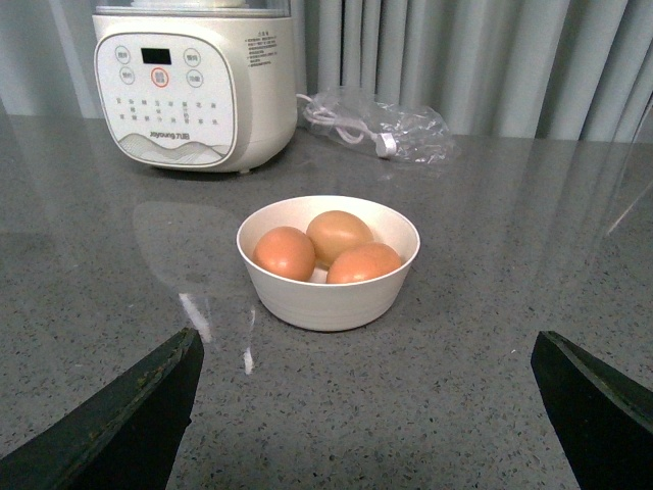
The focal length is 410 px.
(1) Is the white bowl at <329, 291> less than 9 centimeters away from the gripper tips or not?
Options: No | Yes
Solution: No
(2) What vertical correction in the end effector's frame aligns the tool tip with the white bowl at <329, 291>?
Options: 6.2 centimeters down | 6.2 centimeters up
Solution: 6.2 centimeters down
